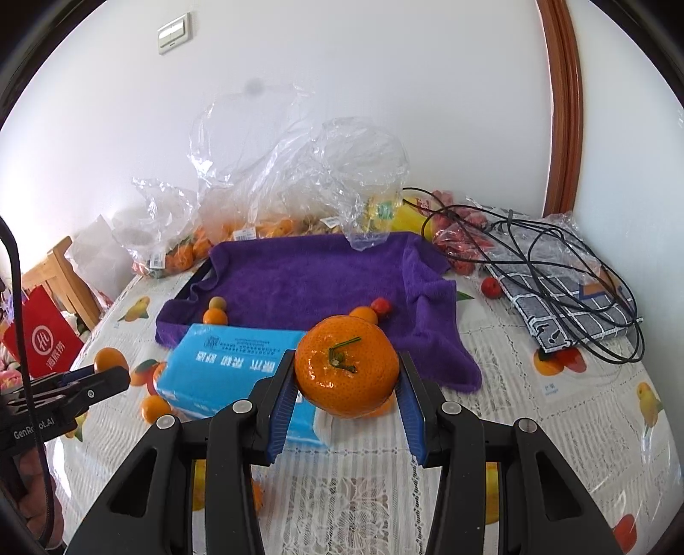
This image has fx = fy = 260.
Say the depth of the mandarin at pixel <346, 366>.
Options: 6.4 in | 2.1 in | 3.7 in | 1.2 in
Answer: 3.7 in
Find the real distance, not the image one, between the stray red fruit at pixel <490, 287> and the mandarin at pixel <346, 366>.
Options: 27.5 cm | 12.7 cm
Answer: 27.5 cm
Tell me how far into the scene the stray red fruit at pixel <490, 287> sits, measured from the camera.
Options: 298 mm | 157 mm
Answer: 298 mm
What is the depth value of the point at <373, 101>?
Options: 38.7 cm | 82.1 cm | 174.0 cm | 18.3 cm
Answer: 38.7 cm
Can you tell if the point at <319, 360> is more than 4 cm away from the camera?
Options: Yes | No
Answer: Yes
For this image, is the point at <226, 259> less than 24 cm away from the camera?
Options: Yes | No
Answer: No
